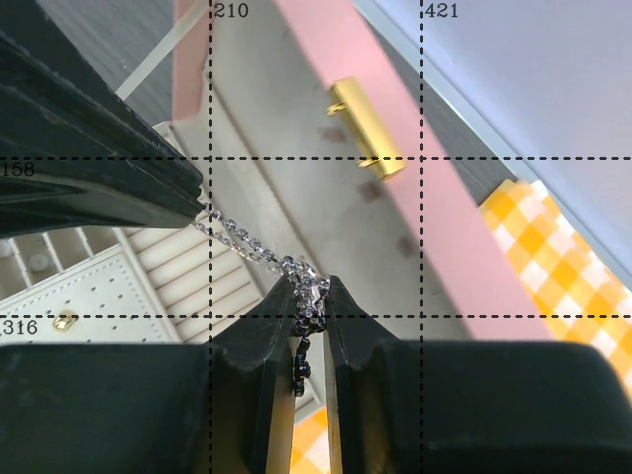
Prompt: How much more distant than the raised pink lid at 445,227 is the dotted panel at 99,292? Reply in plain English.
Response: It's 130 mm farther away.

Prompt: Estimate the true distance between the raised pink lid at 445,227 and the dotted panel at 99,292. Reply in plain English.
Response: roughly 225 mm

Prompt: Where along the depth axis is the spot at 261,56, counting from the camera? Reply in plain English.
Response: Roughly 175 mm.

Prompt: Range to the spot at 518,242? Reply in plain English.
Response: I'd estimate 390 mm.

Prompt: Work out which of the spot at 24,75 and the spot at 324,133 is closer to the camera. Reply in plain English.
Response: The closer one is the spot at 24,75.

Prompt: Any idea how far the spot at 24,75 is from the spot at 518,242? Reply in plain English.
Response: ~414 mm

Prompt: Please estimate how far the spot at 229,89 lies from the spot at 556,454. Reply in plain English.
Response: Somewhere around 231 mm.

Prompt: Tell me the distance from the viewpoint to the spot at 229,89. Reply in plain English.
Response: Roughly 224 mm from the viewpoint.

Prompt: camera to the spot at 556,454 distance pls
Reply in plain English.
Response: 29 mm or so.

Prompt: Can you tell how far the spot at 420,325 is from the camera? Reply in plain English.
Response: 162 mm from the camera.

